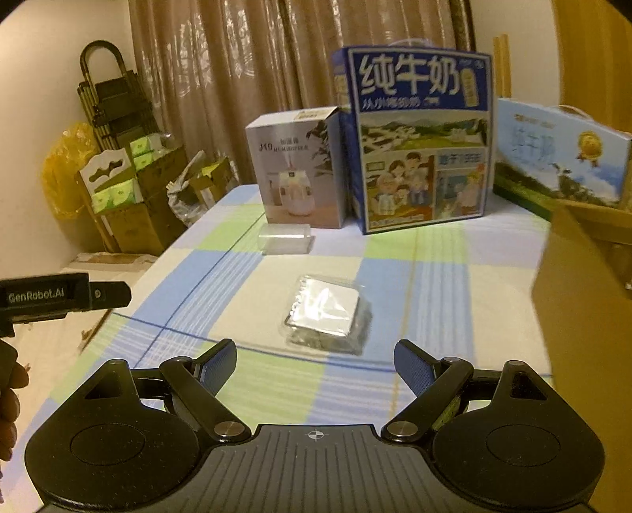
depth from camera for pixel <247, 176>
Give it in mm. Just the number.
1565
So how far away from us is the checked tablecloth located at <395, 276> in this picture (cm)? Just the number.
35.6
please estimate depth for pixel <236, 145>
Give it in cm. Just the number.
149.3
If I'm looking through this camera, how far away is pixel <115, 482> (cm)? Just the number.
3.4
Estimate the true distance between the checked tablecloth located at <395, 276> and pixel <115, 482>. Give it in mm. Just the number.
350
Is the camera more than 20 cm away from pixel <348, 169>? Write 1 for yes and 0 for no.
1
